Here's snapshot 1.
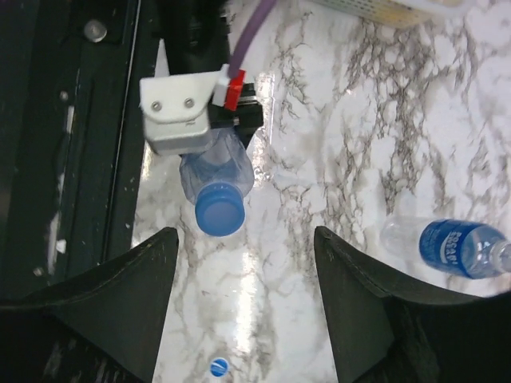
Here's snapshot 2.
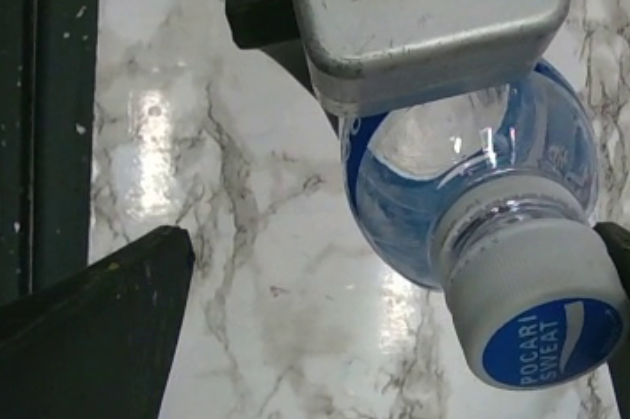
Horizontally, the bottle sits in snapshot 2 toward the right.
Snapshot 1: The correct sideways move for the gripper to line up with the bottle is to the right.
